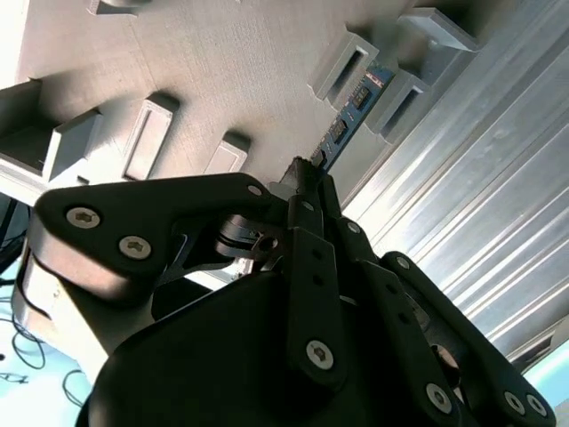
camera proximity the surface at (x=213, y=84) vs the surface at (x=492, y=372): the surface at (x=492, y=372)
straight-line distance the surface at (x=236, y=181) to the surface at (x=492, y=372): 3.6 in
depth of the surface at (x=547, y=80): 8.1 in
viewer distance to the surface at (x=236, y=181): 4.7 in
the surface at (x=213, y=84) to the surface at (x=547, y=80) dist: 7.7 in
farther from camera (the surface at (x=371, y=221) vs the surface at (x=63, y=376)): the surface at (x=63, y=376)
